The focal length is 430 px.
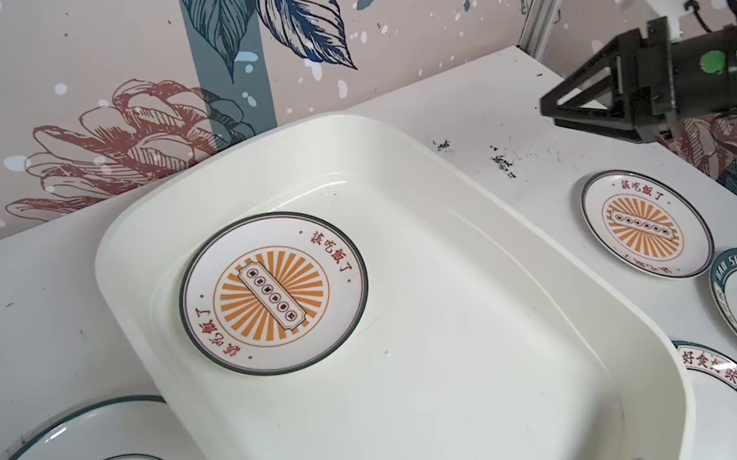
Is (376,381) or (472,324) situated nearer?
(376,381)

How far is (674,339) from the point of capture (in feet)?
1.505

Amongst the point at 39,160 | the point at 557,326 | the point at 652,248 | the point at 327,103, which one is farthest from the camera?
the point at 327,103

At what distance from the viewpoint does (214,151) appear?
59.5cm

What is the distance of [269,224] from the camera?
19.61 inches

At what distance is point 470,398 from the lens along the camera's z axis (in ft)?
1.329

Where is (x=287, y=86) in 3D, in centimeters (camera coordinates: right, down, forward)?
(-10.7, -18.2, 60.7)

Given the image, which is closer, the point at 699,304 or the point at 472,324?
the point at 472,324

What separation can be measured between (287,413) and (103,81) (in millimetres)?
361

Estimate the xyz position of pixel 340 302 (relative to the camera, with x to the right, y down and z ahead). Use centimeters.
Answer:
(-2.6, 7.0, 45.0)

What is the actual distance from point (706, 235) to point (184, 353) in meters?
0.661

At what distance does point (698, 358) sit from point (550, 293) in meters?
0.181

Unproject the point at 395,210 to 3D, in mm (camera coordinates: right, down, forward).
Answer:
(36, -23, 535)

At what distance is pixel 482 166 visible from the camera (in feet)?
2.026

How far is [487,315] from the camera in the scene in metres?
0.460

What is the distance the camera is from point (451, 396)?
40.5cm

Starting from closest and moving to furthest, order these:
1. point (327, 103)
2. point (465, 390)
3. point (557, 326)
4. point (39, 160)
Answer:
1. point (465, 390)
2. point (557, 326)
3. point (39, 160)
4. point (327, 103)

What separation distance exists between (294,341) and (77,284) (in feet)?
0.729

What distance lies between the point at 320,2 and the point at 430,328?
40.5 cm

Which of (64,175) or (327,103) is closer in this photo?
(64,175)

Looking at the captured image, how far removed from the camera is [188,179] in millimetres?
435

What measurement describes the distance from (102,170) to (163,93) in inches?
4.15

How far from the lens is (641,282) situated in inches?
19.94
